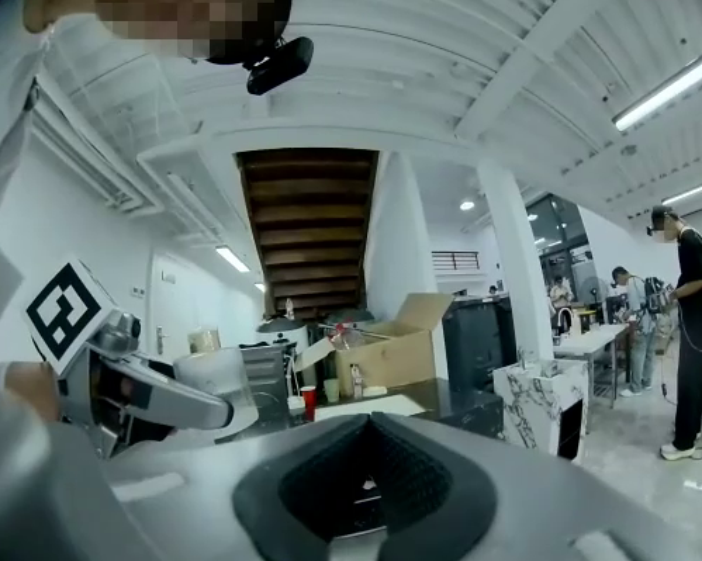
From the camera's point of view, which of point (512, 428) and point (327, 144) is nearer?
point (512, 428)

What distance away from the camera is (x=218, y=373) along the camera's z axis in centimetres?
15.4

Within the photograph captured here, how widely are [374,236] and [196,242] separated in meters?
2.49

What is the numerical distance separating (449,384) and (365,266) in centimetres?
240.2

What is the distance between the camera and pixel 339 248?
2629 mm

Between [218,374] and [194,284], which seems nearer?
[218,374]

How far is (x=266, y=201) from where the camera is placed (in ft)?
6.76

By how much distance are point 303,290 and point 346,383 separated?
202.2cm

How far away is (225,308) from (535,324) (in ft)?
15.56

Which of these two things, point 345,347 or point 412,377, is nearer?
point 412,377

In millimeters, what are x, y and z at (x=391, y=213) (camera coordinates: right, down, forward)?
(386, -660, 2011)

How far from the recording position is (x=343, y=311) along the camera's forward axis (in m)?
2.19

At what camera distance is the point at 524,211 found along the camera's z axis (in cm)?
156.1

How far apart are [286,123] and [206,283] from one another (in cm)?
299.9

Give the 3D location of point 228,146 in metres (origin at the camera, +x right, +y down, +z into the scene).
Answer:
(-0.955, -1.050, 1.438)

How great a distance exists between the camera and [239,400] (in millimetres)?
160

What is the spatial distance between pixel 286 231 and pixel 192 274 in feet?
6.03

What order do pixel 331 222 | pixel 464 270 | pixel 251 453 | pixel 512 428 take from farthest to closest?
pixel 464 270, pixel 331 222, pixel 512 428, pixel 251 453

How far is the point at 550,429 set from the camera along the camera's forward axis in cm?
66.5

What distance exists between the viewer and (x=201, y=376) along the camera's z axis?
14.4 centimetres

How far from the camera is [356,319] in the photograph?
2.13 m

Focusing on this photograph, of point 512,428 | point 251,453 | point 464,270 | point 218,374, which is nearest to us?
point 251,453

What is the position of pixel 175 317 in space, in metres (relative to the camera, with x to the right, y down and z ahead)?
(-2.325, 0.417, 2.374)
